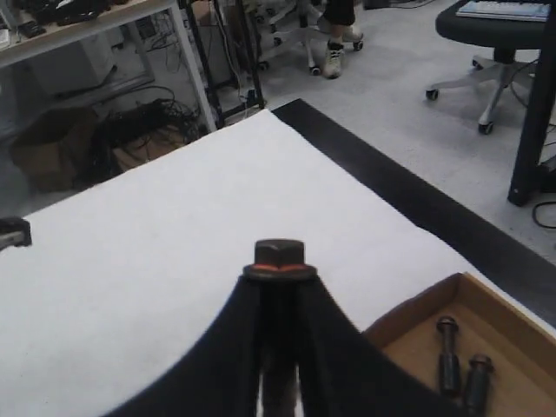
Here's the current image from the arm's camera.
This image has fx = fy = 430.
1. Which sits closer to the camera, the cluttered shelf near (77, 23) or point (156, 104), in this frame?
The cluttered shelf near (77, 23) is closest.
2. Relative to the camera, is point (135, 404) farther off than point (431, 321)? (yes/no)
No.
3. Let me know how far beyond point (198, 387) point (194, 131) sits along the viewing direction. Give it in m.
My estimate is 2.05 m.
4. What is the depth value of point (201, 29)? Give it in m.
It's 2.24 m away.
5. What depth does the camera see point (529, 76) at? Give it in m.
I'd estimate 1.77 m.
